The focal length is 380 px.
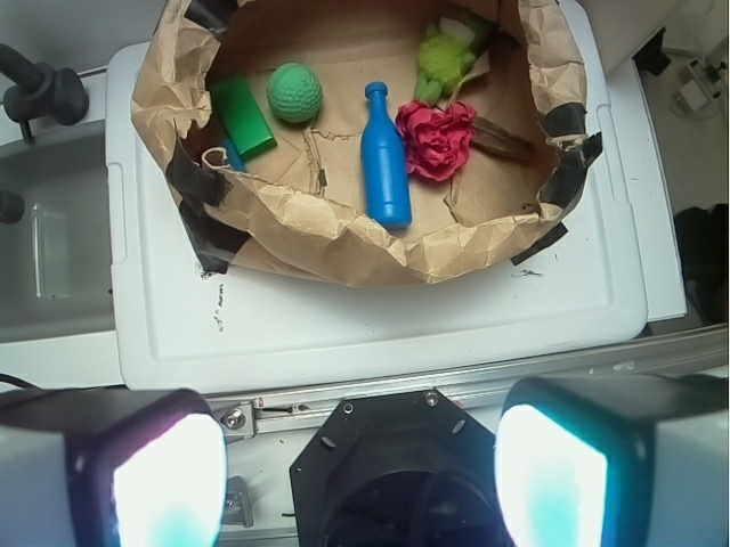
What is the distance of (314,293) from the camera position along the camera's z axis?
11.20 inches

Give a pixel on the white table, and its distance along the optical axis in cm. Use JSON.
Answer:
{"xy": [376, 325], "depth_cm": 28.2}

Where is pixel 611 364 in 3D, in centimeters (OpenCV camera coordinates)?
(20.5, 6.6, 27.8)

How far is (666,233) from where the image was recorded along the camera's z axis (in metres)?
0.29

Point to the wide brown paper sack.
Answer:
[343,244]

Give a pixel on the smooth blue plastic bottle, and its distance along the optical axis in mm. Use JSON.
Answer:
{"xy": [384, 157], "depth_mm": 267}

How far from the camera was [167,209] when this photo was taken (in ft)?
0.96

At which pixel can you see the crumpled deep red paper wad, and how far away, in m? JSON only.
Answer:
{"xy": [436, 137], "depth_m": 0.257}

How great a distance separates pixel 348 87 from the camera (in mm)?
299

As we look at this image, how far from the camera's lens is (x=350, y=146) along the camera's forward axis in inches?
11.61

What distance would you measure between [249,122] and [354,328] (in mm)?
176

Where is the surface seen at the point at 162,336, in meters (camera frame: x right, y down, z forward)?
(-0.142, 0.045, 0.286)

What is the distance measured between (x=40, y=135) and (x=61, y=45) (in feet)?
0.27

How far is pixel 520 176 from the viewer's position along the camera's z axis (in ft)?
0.94

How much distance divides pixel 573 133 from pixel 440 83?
12.7 centimetres

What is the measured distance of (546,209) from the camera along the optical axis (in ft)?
0.57

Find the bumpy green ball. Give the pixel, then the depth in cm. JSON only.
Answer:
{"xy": [294, 92], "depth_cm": 26.8}

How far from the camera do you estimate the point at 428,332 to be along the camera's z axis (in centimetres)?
28.1

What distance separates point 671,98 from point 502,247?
0.974 feet

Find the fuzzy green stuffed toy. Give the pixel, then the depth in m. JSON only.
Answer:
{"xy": [441, 59], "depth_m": 0.270}
